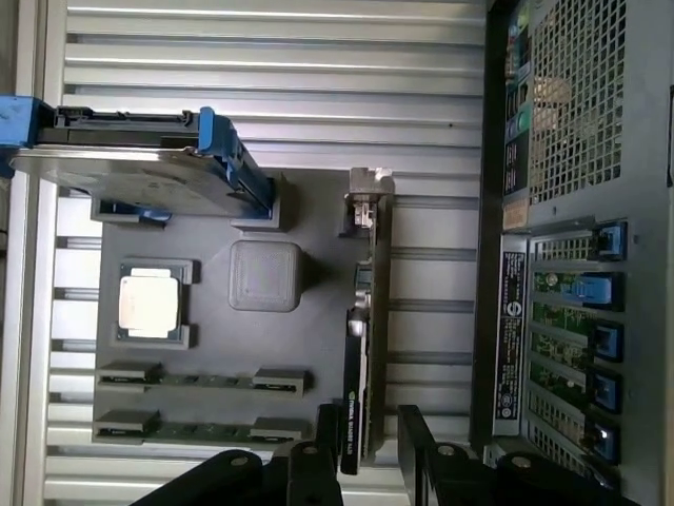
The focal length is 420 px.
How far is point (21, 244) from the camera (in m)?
0.318
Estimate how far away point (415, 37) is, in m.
0.318
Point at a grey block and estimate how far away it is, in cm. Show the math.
Position in the image: (262, 273)
Opposite edges: (228, 274), (301, 278)
Span in pixels = √((301 - 228)² + (278 - 274)²) = 73 px
True span ≈ 3.0 cm
Depth = focal length × true span / span in pixels = 420 × 3.0 / 73 = 17.3 cm
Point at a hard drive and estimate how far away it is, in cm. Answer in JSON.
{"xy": [126, 162], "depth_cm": 16.9}
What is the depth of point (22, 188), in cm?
31.8
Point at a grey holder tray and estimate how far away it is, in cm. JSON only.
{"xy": [316, 316], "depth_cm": 30.9}
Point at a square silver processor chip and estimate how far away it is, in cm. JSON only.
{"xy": [149, 302], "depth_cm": 29.4}
